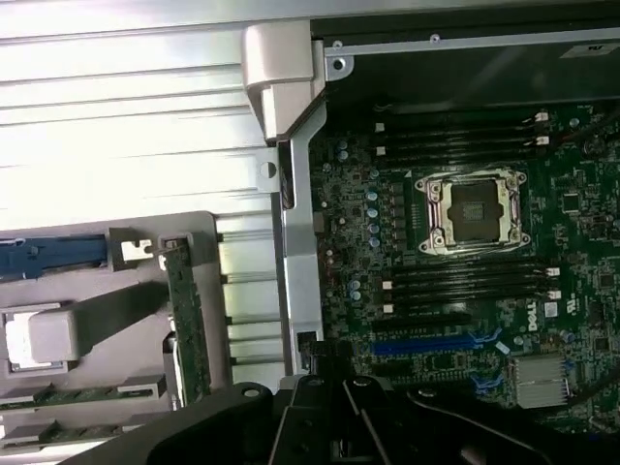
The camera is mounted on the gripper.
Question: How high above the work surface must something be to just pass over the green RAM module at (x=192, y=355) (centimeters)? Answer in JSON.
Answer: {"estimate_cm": 8.0}

